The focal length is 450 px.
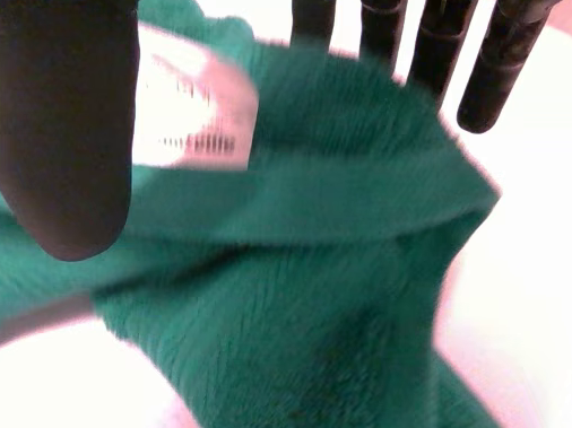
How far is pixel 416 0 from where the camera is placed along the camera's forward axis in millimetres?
466

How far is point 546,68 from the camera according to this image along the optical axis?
0.424 m

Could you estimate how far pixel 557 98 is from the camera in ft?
1.279

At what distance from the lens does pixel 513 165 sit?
0.323 metres

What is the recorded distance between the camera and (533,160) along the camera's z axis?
1.083 ft
